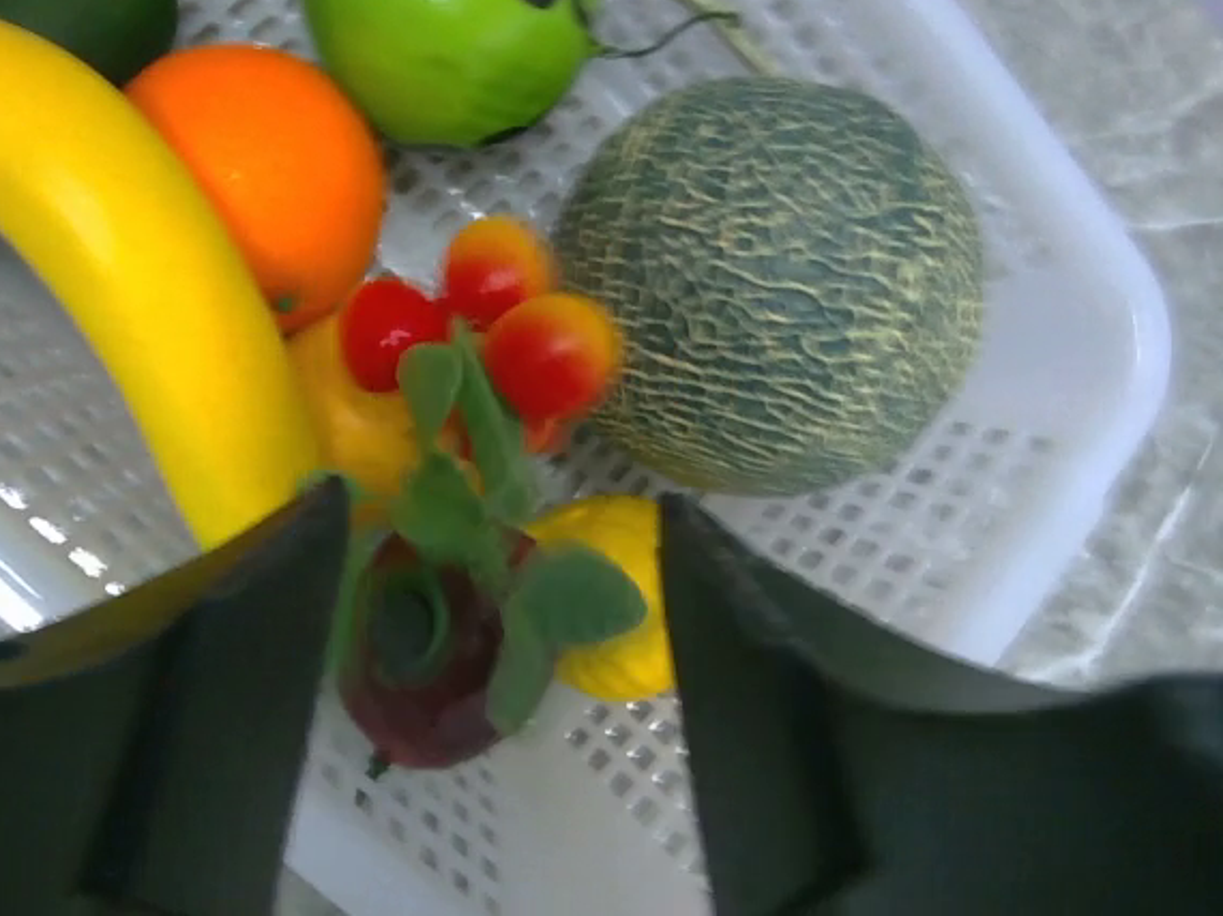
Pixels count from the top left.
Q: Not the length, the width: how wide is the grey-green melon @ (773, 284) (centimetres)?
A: 8.9 centimetres
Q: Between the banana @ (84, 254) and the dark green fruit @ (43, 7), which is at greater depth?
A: The dark green fruit
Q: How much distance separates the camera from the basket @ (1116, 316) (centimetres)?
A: 23.8 centimetres
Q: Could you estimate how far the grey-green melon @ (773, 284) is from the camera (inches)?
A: 7.3 inches
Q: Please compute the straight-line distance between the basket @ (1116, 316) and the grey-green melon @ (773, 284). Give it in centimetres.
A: 12.6 centimetres
